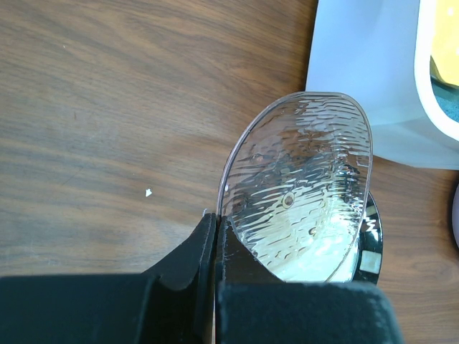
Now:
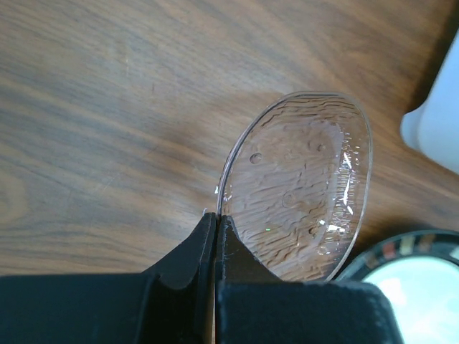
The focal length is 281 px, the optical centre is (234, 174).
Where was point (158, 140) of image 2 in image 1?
[86, 158]
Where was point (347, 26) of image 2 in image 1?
[225, 50]
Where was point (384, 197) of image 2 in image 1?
hidden
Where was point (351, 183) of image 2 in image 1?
moved
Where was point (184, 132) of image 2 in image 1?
[109, 148]
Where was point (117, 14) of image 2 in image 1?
[34, 63]
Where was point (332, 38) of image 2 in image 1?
[216, 60]
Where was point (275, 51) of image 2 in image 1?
[172, 76]
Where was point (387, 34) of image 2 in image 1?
[258, 52]
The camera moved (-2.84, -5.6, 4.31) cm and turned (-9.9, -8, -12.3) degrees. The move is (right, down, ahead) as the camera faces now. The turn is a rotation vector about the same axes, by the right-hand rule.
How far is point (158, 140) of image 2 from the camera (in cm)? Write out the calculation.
Match in image 1: (86, 158)
Lens distortion: small
With the camera's turn undone = (86, 158) rotated by (9.9, 8, 12.3) degrees = (140, 84)
Parallax in y = 84 - 140 = -56 px
Pixels from centre = 84 - 174 = -90 px
Depth = (focal length * move down - pixels from centre * move ahead) / parallax = (281 * (-5.6) - (-90) * 4.31) / (-56) = (-1573.6 - (-387.9)) / (-56) = -1185.7 / (-56) = 21.2 cm
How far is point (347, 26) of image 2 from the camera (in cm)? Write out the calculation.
Match in image 1: (225, 50)
Lens distortion: small
With the camera's turn undone = (225, 50) rotated by (9.9, 8, 12.3) degrees = (301, -10)
Parallax in x = 301 - 347 = -46 px
Pixels from centre = 301 - 234 = 67 px
Depth = (focal length * move right - pixels from centre * move ahead) / parallax = (281 * (-2.84) - 67 * 4.31) / (-46) = (-798.04 - 288.77) / (-46) = -1086.81 / (-46) = 23.6 cm
